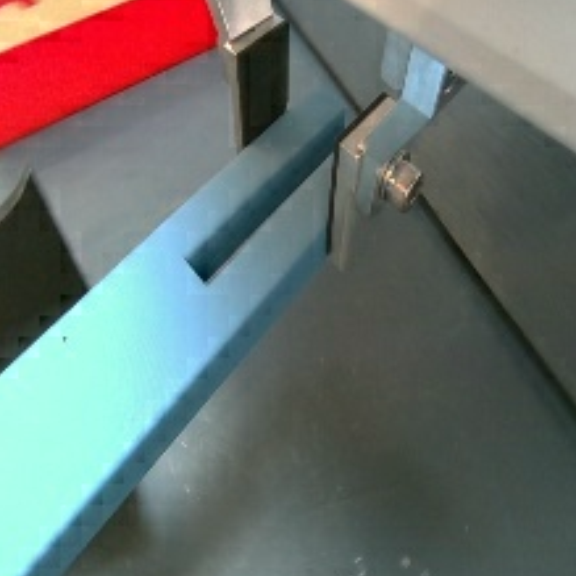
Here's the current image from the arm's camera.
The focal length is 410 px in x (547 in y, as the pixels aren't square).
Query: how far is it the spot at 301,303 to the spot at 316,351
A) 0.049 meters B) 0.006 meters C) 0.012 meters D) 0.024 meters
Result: D) 0.024 meters
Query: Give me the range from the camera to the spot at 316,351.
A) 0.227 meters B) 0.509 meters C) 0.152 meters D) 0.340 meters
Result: A) 0.227 meters
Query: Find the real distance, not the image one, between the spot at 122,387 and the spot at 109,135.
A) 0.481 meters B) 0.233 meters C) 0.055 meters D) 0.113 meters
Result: B) 0.233 meters
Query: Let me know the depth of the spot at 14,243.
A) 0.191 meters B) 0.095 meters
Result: A) 0.191 meters
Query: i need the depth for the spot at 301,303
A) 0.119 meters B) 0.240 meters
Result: B) 0.240 meters
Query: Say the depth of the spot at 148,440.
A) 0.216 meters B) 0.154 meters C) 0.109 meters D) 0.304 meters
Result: C) 0.109 meters
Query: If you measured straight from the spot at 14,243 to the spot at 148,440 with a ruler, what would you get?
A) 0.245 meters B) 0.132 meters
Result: B) 0.132 meters
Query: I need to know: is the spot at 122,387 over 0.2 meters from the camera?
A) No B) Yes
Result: A) No
